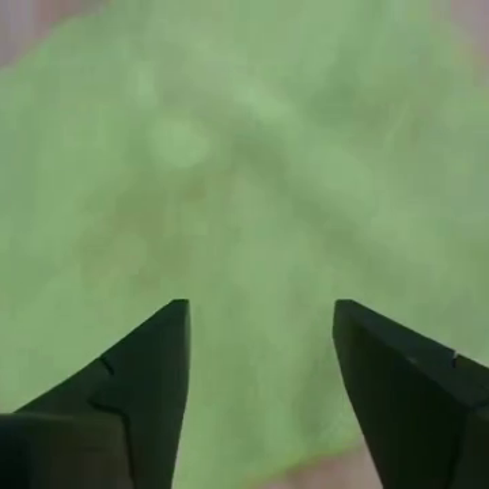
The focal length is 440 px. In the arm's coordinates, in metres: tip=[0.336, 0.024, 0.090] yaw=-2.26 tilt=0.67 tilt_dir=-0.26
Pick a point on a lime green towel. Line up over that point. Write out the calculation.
Lime green towel: pixel (250, 156)
Going straight down, the gripper lands at: (322, 332)
Offset right in the picture ~ -0.033 m
Offset up in the picture ~ 0.088 m
Picture right, in the arm's axes = (cos(yaw), sin(yaw)) = (cos(-2.26), sin(-2.26)) = (-0.636, -0.772)
Picture up, in the arm's axes = (-sin(yaw), cos(yaw)) = (0.772, -0.636)
Move = offset right * picture right + offset up * picture up = -0.033 * (-0.636, -0.772) + 0.088 * (0.772, -0.636) = (0.089, -0.030) m
New position = tip + move = (0.336, 0.024) + (0.089, -0.030) = (0.425, -0.006) m
Distance to move = sqrt(0.089**2 + (-0.030)**2) = 0.094 m
Already lined up (within 0.02 m)? 0.094 >= 0.02, so no
